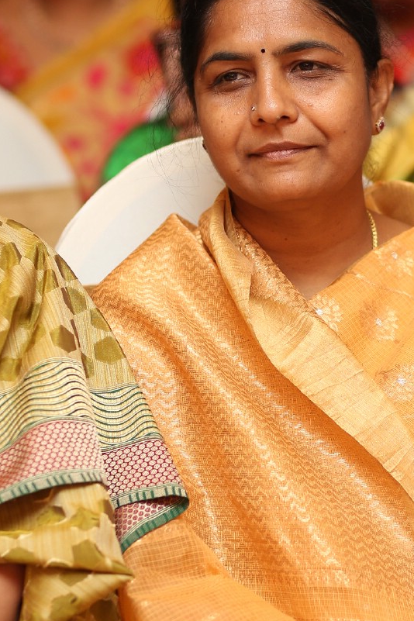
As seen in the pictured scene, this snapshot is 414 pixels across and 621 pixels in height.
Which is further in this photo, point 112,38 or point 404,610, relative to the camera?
point 112,38

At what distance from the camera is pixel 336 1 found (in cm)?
205

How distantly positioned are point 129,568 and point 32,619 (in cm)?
13

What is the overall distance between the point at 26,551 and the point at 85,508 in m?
0.09

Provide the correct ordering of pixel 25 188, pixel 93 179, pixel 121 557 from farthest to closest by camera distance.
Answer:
pixel 93 179, pixel 25 188, pixel 121 557

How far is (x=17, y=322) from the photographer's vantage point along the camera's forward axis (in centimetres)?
185

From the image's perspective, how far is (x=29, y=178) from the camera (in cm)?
302

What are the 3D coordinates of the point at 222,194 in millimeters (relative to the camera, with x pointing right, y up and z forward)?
(24, 177, 2150)

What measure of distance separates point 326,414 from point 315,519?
141mm

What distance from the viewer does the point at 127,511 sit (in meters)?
1.82

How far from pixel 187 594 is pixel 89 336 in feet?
1.21

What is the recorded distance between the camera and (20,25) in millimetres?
4179

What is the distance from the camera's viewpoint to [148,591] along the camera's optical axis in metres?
1.82

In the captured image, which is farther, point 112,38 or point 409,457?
point 112,38

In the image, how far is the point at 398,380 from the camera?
6.46ft

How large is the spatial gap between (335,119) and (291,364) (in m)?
0.36

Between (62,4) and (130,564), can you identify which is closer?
(130,564)

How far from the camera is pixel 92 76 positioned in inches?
153

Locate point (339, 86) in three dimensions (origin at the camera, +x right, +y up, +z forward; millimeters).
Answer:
(192, 324, 2020)

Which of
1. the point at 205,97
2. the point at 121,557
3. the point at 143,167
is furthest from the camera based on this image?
the point at 143,167

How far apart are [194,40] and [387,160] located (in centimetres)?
88

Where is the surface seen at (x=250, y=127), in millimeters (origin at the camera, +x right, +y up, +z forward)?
(61, 260, 1994)

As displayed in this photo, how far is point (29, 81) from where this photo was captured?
3.98 meters
